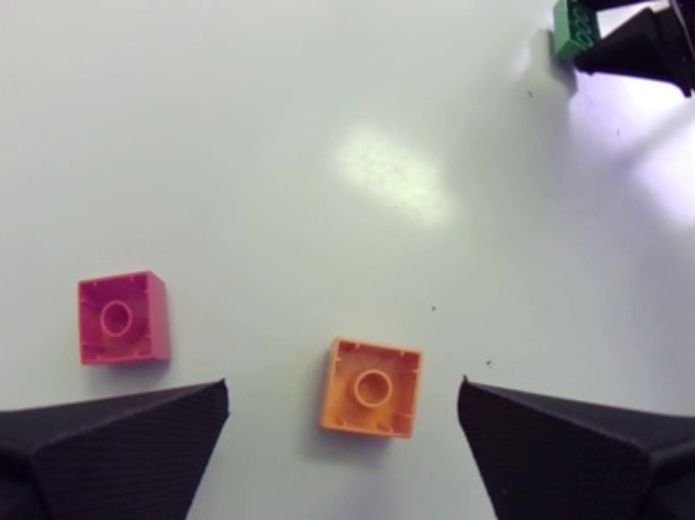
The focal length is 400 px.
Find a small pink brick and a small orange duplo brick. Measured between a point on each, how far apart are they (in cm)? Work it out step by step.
Small pink brick: pixel (124, 332), depth ≈ 12.8 cm
Small orange duplo brick: pixel (371, 369), depth ≈ 13.7 cm
Difference across the image ≈ 8.9 cm
Depth difference = 13.7 − 12.8 = 0.9 cm
Total distance = √(difference across the image² + depth difference²) = √(8.9² + 0.9²) = 8.9 cm
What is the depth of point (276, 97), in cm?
18.0
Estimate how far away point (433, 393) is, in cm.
15.8
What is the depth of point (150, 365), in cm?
14.7
